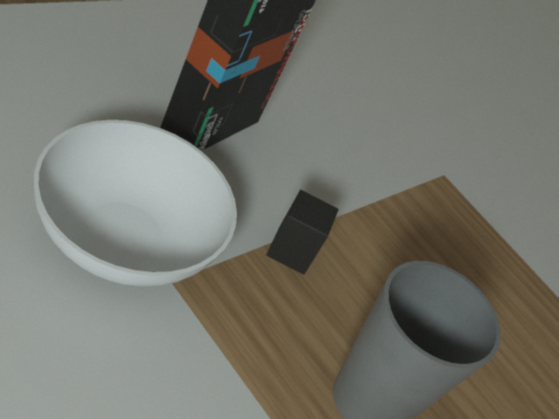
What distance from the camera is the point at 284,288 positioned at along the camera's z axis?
0.69 m

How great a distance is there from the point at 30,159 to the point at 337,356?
0.885 ft

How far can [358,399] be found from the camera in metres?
0.60

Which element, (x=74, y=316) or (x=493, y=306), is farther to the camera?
(x=493, y=306)

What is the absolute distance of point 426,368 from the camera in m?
0.55

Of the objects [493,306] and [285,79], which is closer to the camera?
[493,306]

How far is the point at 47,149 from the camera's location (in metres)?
0.63

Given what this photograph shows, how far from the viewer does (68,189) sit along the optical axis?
2.157ft

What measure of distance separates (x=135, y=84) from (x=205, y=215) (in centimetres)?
16.6

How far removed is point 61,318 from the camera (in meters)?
0.60

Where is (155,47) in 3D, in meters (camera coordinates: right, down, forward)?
(-0.112, -0.146, 0.822)

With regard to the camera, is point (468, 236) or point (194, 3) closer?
point (468, 236)

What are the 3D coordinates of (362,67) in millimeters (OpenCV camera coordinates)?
(84, -143, 921)

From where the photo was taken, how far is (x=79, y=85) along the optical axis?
753 millimetres

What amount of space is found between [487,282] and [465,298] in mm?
179

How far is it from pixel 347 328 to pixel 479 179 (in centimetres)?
25.9

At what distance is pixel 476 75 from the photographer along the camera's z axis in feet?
3.25
